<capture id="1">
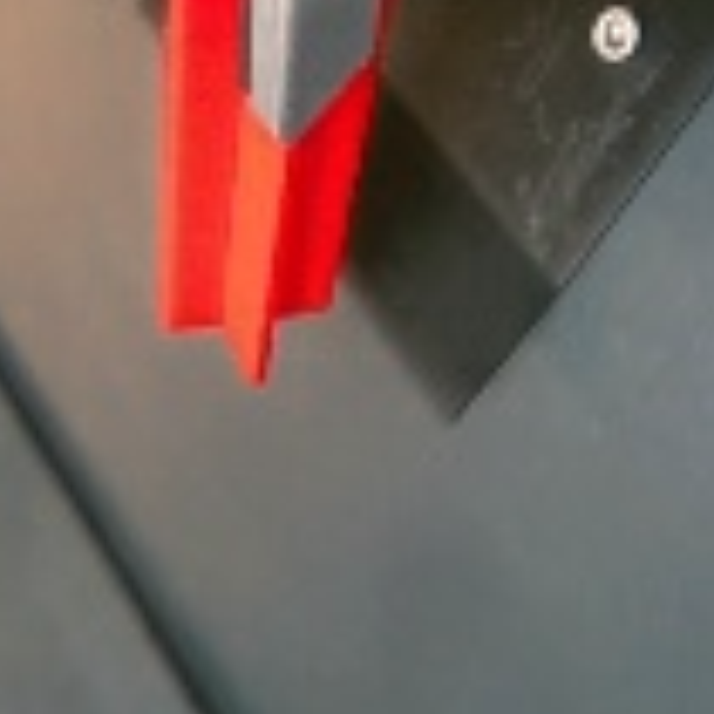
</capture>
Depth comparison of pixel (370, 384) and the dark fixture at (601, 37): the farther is pixel (370, 384).
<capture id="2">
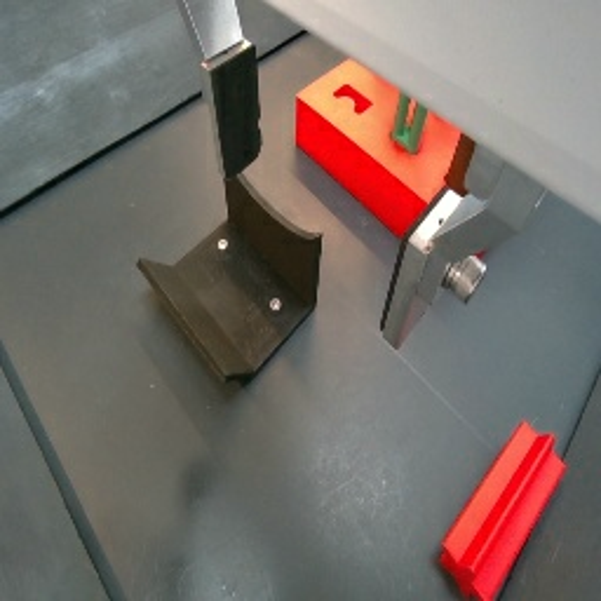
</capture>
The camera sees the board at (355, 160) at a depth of 38.3 cm.
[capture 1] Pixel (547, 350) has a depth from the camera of 29.2 cm.
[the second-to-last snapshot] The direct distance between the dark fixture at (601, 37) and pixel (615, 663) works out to 12.1 cm.
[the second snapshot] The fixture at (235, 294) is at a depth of 33.8 cm.
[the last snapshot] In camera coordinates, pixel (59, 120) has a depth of 40.5 cm.
